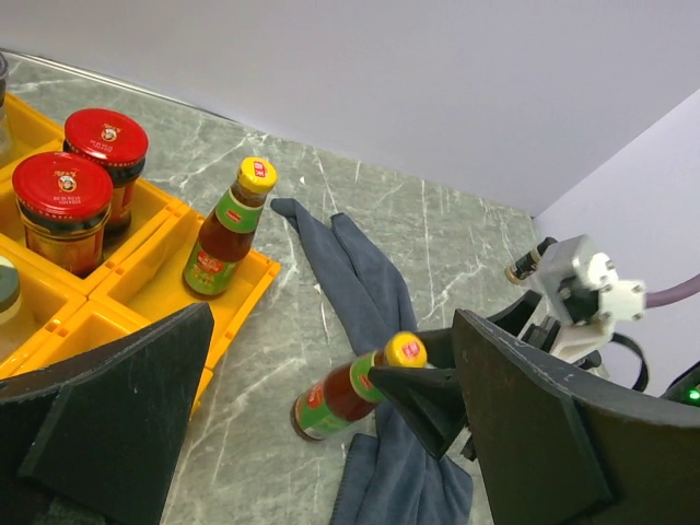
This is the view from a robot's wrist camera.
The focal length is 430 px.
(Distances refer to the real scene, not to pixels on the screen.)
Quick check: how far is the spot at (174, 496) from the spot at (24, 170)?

29.2 centimeters

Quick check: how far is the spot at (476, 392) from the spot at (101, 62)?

68.1 centimeters

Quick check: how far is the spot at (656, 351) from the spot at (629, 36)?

54.0 centimeters

